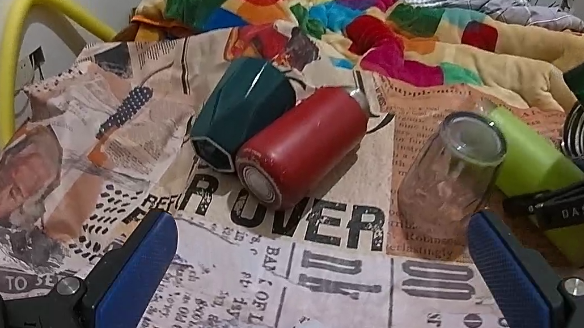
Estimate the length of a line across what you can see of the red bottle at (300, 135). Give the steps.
Physical size ~ 6.0 cm
Edge pixels: (284, 113), (329, 174)
Size in pixels = sqrt((329 - 284)**2 + (174 - 113)**2) = 76 px
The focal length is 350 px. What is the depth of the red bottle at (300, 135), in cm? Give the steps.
Depth = focal length * physical size / size in pixels = 350 * 6.0 / 76 = 27.6 cm
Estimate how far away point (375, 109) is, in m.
0.526
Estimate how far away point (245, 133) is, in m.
0.267
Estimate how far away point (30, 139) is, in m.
0.354
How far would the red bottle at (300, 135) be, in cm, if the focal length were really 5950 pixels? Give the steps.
Depth = focal length * physical size / size in pixels = 5950 * 6.0 / 76 = 469.7 cm
